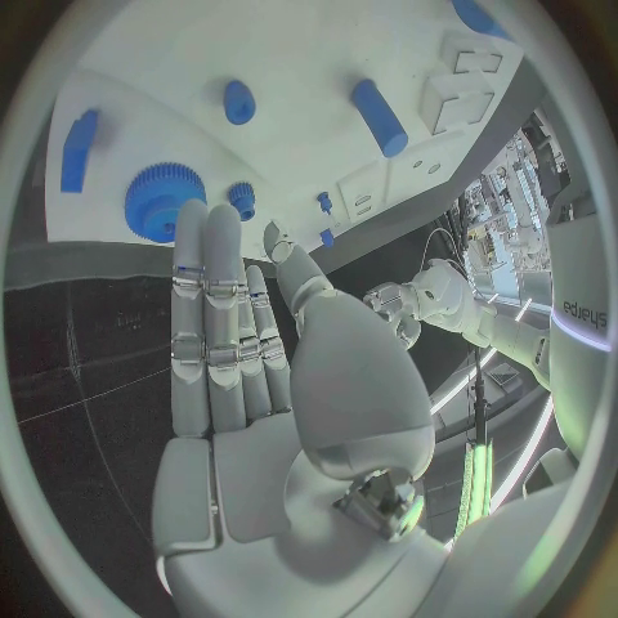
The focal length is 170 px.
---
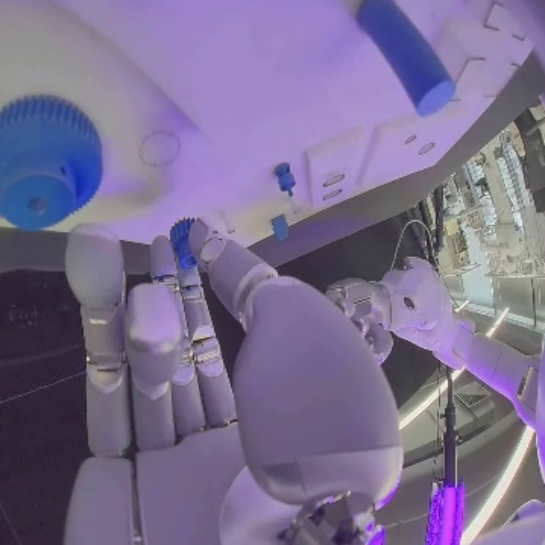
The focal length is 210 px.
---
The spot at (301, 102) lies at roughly 4.1 inches from the camera.
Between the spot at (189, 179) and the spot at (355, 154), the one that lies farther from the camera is the spot at (355, 154).
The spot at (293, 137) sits 5.4 inches from the camera.
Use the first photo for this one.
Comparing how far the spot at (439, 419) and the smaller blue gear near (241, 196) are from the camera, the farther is the spot at (439, 419).
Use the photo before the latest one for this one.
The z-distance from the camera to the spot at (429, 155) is 5.9 inches.
